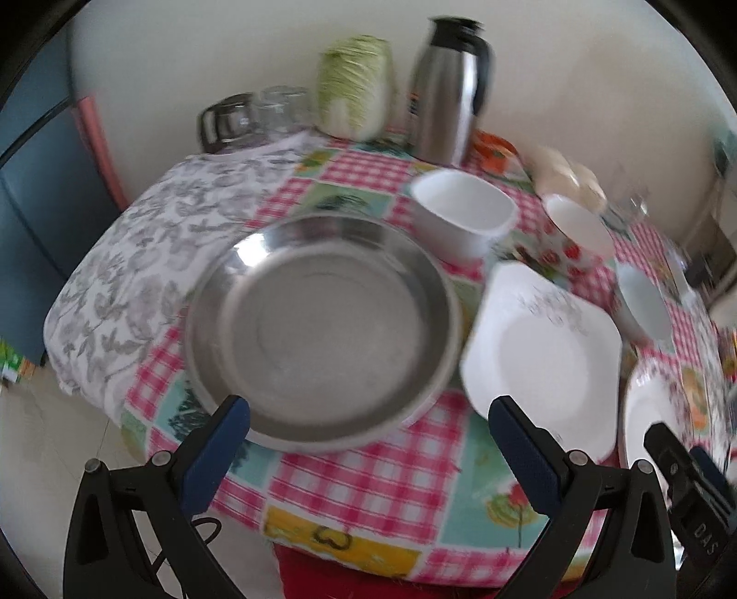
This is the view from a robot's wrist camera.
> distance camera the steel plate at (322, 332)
Depth: 23.5 cm.
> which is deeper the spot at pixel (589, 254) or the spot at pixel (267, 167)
The spot at pixel (267, 167) is more distant.
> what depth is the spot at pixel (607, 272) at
That's 28.9 cm.
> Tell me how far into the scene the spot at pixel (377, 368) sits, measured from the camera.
Depth: 21.8 cm.
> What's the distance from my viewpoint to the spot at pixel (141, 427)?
About 17.6 cm.
